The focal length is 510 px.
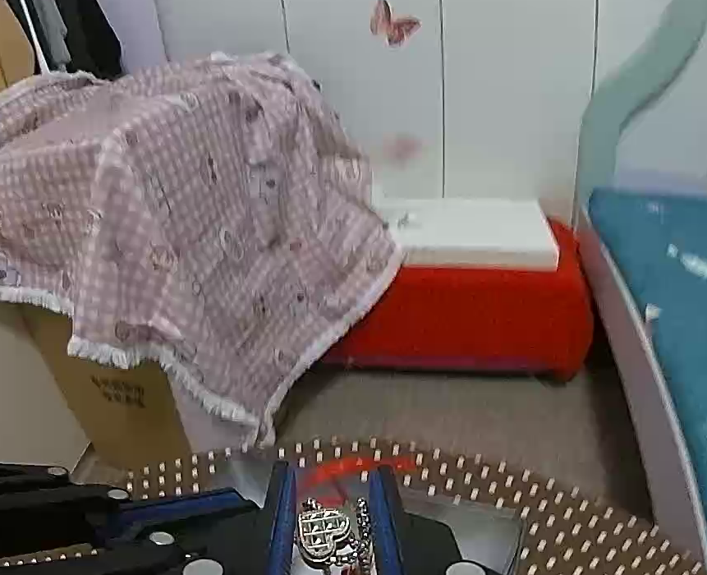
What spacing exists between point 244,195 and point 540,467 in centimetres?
88.1

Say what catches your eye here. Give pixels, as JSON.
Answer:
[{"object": "heart-shaped lattice pendant", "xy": [327, 534]}]

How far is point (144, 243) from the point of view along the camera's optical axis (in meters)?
0.683

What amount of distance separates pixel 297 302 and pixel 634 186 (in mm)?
975

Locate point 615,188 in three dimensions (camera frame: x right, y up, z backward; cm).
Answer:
(72.5, 29.3, -126.3)

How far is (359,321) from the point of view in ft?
3.993

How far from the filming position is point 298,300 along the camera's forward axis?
112.3 cm

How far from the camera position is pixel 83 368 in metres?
0.952

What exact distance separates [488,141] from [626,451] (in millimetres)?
867

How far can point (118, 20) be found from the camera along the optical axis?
1.127 metres

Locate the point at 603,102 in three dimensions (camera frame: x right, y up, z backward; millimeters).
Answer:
(647, 497, -1145)

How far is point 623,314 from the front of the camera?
943 millimetres

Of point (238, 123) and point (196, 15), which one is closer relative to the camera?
point (238, 123)

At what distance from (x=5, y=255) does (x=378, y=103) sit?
962 millimetres

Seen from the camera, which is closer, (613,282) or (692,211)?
(613,282)

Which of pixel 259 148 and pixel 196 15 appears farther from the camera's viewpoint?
pixel 196 15

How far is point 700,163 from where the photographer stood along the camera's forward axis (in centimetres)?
116.6

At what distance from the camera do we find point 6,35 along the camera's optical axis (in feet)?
2.610
